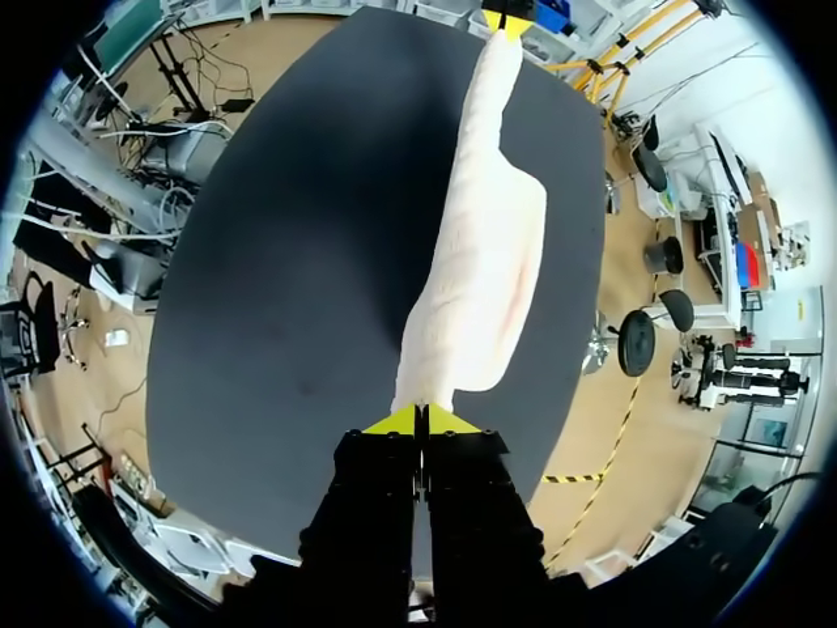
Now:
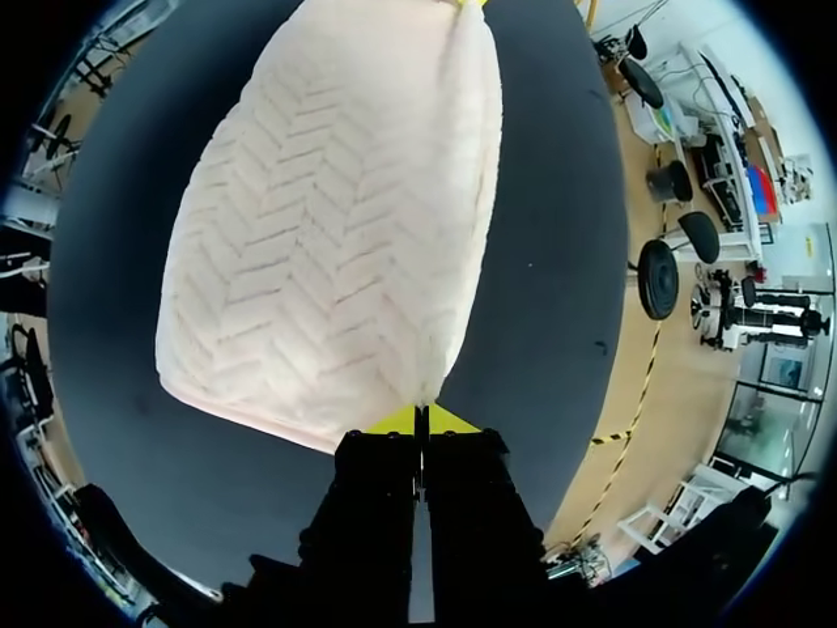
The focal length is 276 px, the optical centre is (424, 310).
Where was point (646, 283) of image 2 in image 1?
[624, 345]
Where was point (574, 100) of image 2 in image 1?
[580, 239]
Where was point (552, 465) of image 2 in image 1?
[539, 443]
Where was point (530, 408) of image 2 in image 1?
[530, 407]
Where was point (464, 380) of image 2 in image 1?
[503, 387]
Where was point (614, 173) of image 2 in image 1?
[592, 287]
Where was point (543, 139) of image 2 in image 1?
[556, 270]
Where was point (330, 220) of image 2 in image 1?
hidden
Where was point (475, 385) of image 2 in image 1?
[507, 390]
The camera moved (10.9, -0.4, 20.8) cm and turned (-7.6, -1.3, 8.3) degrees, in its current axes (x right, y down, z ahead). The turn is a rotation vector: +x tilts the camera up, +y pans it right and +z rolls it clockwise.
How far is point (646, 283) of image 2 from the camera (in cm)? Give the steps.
Match in image 1: (624, 345)
Lens distortion: too large to triangulate
Estimated depth ≈ 74.2 cm
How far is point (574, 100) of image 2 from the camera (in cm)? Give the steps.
Match in image 1: (580, 239)
Lens distortion: too large to triangulate
Estimated depth ≈ 19.3 cm
